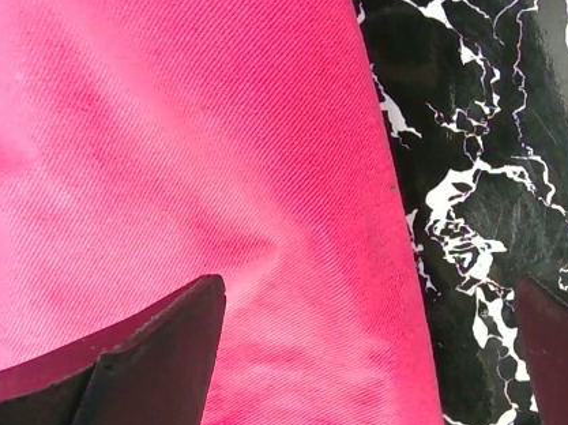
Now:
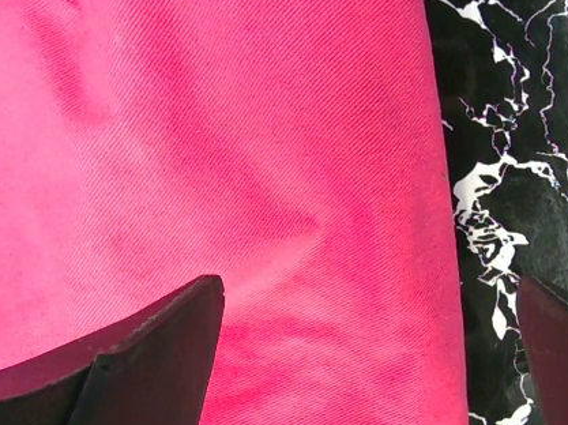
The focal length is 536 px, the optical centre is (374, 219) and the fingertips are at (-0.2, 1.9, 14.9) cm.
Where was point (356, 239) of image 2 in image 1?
[311, 264]
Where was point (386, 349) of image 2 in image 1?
[353, 374]
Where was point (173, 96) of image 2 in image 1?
[94, 130]
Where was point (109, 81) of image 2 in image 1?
[18, 122]
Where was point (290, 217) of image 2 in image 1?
[244, 241]
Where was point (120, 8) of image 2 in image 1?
[16, 41]
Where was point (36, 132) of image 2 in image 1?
out of view
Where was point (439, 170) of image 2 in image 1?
[387, 184]
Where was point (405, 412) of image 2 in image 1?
out of view
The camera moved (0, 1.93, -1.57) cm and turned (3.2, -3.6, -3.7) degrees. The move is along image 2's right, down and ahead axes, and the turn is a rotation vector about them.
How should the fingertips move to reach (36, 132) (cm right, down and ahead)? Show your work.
Same point in image 1: out of view, so can't triangulate
Estimated depth ~ 21.0 cm
Right of the camera ~ -13.5 cm
Down from the camera ~ -3.5 cm
From the fingertips = (right, down, depth) - fingertips = (-13.5, -3.5, 21.0) - (-0.2, 1.9, 14.9) = (-13.3, -5.4, 6.1) cm
Between the fingers? no
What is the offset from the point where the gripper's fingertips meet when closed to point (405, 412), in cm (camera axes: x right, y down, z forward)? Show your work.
Same point in image 1: out of view, so can't triangulate
Estimated depth ~ 22.1 cm
Right of the camera = (x - centre x) * depth / focal length = (405 - 374) * 22.1 / 536 = 1.3 cm
Down from the camera = (y - centre y) * depth / focal length = (412 - 219) * 22.1 / 536 = 8.0 cm
From the fingertips = (right, down, depth) - fingertips = (1.3, 8.0, 22.1) - (-0.2, 1.9, 14.9) = (1.5, 6.1, 7.2) cm
Between the fingers? no
